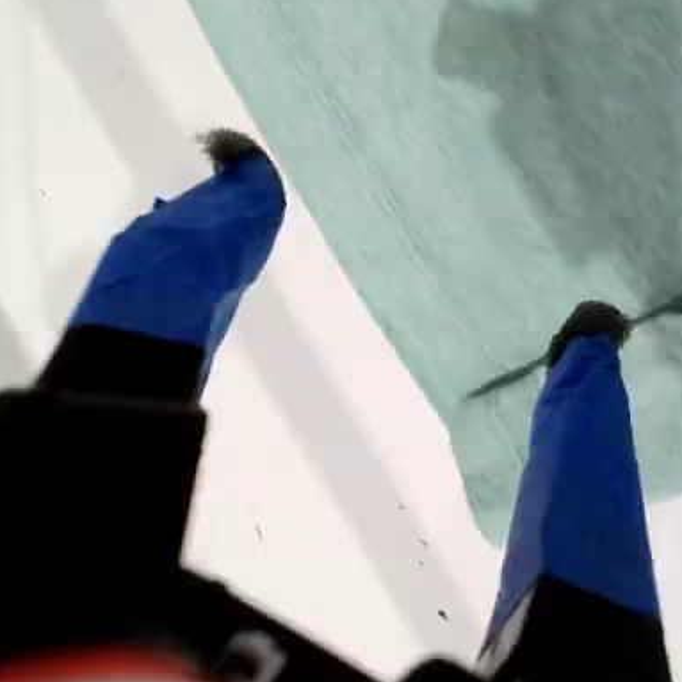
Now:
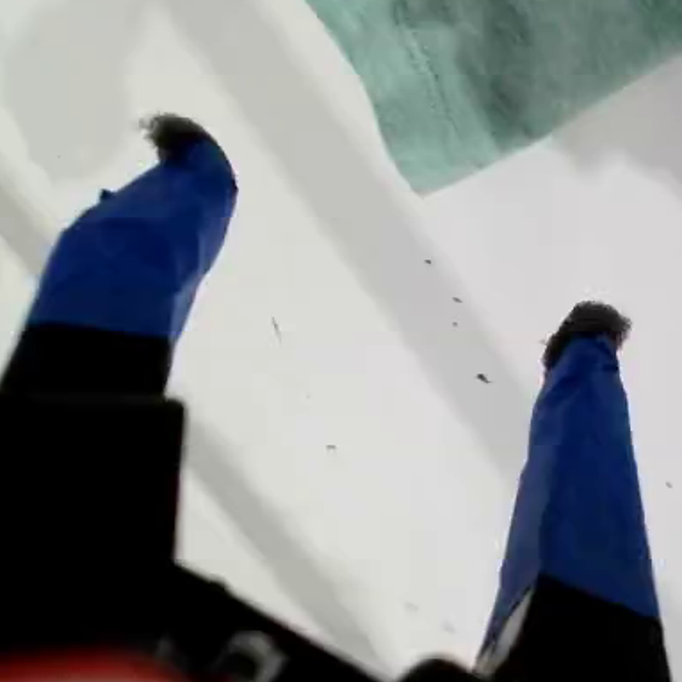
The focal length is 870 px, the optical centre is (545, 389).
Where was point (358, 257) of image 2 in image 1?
[335, 504]
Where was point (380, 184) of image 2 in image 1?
[361, 453]
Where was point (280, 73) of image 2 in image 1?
[288, 356]
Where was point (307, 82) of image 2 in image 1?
[309, 367]
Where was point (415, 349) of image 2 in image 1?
[376, 585]
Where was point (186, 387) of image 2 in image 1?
hidden
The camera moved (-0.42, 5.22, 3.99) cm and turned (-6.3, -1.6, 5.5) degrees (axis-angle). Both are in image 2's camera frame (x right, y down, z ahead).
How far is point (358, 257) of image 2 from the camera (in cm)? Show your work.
Same point in image 1: (335, 504)
Lens distortion: small
With the camera's turn undone = (335, 504) rotated by (6.3, 1.6, -5.5) degrees = (370, 425)
Parallax in y = 425 − 257 = 168 px
Pixels from centre = 425 − 389 = 36 px
Depth = (focal length × move down − pixels from centre × move ahead) / parallax = (870 × 5.22 − 36 × 3.99) / 168 = (4541.4 − 143.64) / 168 = 4397.76 / 168 = 26.2 cm
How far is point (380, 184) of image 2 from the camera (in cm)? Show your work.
Same point in image 1: (361, 453)
Lens distortion: small
With the camera's turn undone = (361, 453) rotated by (6.3, 1.6, -5.5) degrees = (389, 373)
Parallax in y = 373 − 184 = 189 px
Pixels from centre = 373 − 389 = -16 px
Depth = (focal length × move down − pixels from centre × move ahead) / parallax = (870 × 5.22 − (-16) × 3.99) / 189 = (4541.4 − (-63.84)) / 189 = 4605.24 / 189 = 24.4 cm
